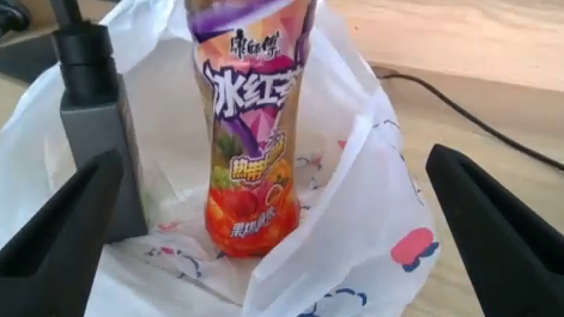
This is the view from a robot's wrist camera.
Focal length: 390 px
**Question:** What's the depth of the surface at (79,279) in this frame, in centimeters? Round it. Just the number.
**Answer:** 8

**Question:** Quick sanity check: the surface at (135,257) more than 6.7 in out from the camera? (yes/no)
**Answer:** Yes

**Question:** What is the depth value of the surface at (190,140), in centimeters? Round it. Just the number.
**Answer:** 32

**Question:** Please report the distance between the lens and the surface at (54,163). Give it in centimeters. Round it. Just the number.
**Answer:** 26

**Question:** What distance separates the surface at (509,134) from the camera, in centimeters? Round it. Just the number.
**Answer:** 40

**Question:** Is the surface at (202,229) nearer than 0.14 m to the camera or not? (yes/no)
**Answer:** No

